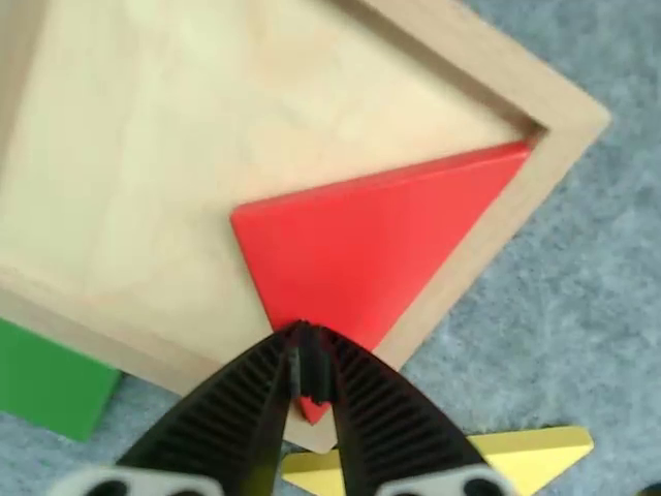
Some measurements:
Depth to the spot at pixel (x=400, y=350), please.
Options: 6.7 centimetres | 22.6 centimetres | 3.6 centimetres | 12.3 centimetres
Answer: 12.3 centimetres
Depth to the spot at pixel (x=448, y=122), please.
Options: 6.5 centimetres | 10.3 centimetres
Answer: 10.3 centimetres
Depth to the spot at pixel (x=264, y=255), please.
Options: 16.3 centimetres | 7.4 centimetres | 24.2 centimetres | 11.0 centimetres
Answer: 11.0 centimetres
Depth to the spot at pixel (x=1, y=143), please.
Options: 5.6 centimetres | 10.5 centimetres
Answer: 10.5 centimetres
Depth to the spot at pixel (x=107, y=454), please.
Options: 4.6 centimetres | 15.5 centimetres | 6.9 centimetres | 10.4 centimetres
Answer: 15.5 centimetres
